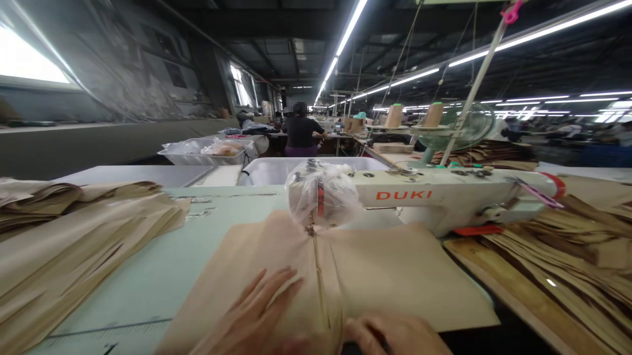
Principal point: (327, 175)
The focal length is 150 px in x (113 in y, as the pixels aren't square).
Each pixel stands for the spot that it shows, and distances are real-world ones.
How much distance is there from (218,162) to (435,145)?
1697mm

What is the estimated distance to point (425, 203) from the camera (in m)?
0.298

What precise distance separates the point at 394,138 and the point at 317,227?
1526mm

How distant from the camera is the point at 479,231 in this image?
1.116 feet

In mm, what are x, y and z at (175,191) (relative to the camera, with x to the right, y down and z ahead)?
(-581, 80, 585)

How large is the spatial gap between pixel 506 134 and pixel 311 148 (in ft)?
8.664

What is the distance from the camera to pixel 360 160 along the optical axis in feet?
4.333

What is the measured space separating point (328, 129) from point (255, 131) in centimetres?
100.9

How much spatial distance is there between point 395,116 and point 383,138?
1051mm

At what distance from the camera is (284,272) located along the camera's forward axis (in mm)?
240

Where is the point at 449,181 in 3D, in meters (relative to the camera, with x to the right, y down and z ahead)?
(0.230, 0.013, 0.286)

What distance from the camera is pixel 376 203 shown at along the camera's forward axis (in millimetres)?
281

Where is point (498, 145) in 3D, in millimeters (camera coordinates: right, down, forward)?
(956, -230, 847)

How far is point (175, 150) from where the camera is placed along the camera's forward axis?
1378mm

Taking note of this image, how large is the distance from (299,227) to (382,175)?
0.884 feet

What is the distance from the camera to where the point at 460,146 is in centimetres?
81.9

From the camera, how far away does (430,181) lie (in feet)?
0.913

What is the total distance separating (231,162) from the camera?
4.382 ft
